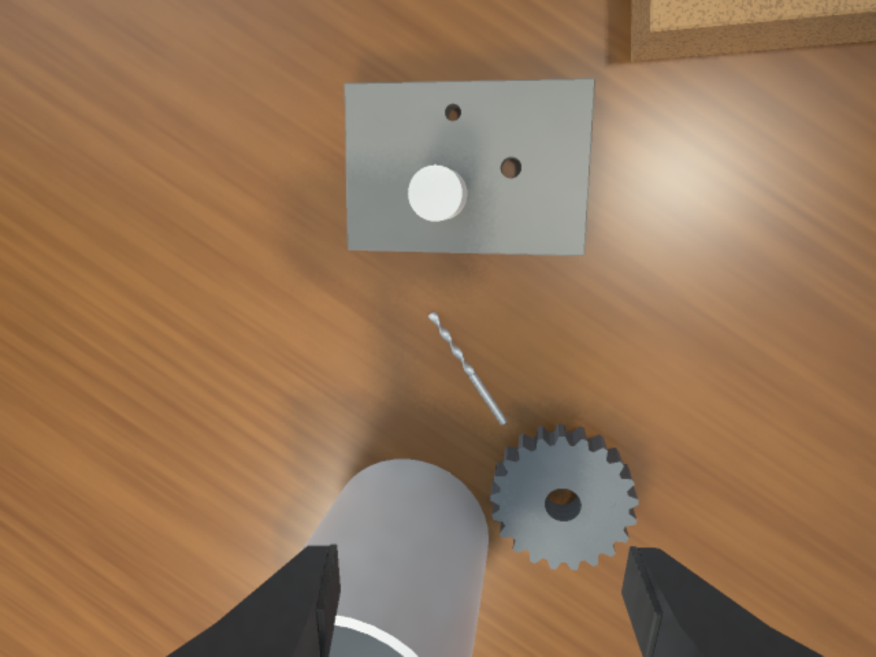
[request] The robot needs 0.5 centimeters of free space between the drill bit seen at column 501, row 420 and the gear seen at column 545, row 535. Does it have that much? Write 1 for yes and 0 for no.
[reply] 1
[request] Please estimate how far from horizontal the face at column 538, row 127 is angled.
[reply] 0°.
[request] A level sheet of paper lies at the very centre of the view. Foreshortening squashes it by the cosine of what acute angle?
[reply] 15°.
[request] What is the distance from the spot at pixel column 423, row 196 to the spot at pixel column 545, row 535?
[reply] 14.3 centimeters.
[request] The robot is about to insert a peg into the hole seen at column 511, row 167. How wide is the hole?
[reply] 0.8 centimeters.
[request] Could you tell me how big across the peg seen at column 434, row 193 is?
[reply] 1.9 centimeters.
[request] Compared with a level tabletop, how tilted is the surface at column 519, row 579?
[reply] 0°.
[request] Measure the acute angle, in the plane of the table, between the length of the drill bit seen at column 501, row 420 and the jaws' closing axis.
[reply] 55°.
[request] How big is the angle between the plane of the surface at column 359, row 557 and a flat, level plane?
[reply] 90°.
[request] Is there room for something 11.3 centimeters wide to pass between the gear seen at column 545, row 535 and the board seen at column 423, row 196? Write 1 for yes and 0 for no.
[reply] 0
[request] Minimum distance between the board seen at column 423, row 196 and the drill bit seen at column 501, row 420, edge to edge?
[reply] 2.5 centimeters.
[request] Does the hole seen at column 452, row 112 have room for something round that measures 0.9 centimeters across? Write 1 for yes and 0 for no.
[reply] 0
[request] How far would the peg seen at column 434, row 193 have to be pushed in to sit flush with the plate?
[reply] 1.6 centimeters.
